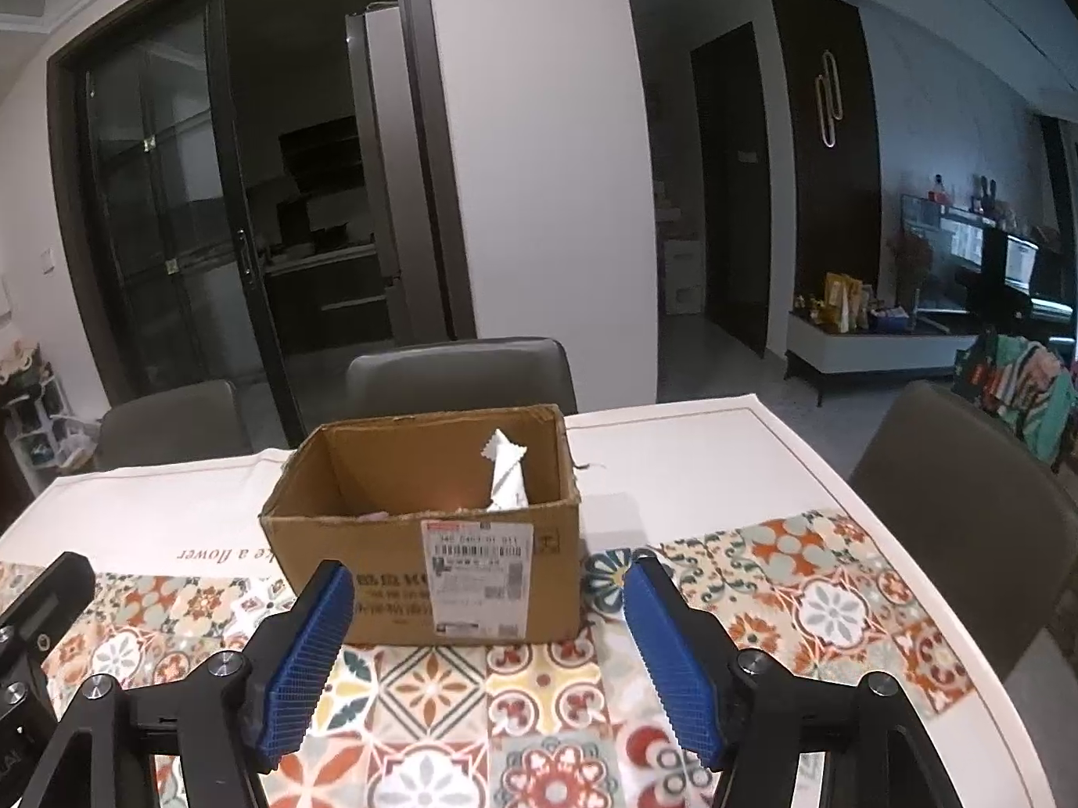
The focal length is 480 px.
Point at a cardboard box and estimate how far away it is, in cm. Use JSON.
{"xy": [417, 468], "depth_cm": 46.0}
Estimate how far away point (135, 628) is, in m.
0.41
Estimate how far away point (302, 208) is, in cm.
324.8
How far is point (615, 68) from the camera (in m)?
1.07
